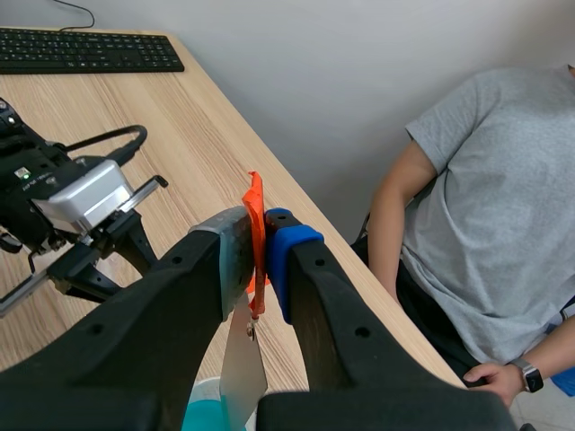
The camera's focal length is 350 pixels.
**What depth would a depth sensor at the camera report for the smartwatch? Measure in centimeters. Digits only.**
69.0

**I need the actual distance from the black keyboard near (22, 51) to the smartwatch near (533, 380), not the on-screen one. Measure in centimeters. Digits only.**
112.2

